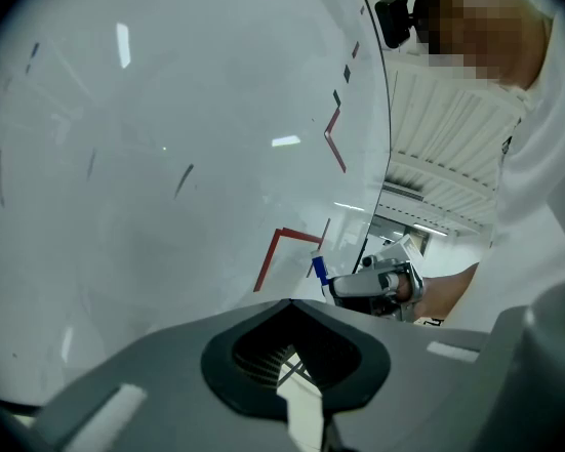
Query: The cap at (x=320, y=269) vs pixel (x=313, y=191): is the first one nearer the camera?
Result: yes
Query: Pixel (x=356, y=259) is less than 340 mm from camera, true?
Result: no
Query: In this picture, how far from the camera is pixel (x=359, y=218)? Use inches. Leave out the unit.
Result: 20.0
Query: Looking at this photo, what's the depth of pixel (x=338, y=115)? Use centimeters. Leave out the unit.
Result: 20.1
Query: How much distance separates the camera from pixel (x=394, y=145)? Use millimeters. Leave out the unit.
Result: 2047
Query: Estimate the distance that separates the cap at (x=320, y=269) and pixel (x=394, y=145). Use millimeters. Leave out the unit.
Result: 2958
